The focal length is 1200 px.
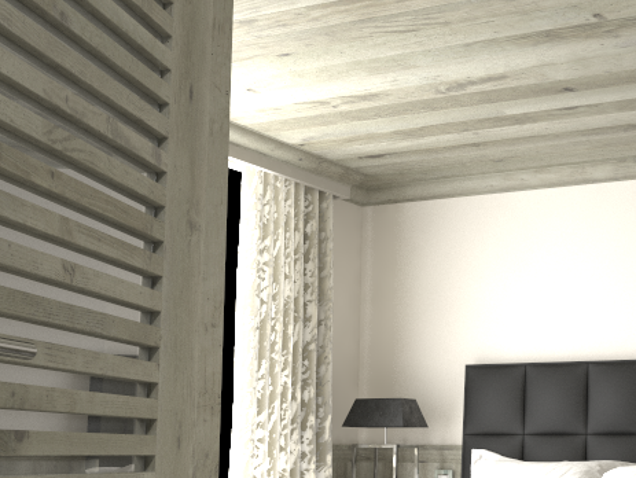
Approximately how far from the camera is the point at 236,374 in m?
6.66

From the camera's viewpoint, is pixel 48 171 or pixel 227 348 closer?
pixel 48 171

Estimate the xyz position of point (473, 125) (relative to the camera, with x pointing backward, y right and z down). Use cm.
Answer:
(-625, 81, -59)

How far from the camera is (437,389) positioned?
24.3ft

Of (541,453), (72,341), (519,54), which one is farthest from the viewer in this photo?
(541,453)

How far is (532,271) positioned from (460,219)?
24.1 inches

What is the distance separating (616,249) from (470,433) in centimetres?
140

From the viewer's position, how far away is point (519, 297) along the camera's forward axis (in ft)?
23.5

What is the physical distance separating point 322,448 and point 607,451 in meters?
1.69

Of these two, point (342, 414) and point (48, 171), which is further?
point (342, 414)

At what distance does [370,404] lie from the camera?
7149 millimetres

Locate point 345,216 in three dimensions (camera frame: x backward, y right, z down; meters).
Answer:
(-7.77, 0.18, -0.14)

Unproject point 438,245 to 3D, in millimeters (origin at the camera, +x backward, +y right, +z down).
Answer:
(-7555, 763, 38)

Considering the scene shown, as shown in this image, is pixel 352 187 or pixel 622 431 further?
pixel 352 187

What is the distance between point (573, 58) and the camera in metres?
5.13

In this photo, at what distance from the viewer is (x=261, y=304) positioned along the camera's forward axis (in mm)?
6827

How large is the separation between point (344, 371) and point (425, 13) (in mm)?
3377

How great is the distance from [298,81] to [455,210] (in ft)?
7.07

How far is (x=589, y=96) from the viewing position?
5.66 metres

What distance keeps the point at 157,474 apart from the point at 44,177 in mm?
645

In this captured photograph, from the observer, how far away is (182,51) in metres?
2.42

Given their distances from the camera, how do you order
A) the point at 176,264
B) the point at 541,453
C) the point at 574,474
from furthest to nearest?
the point at 541,453 → the point at 574,474 → the point at 176,264

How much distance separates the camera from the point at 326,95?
586 cm
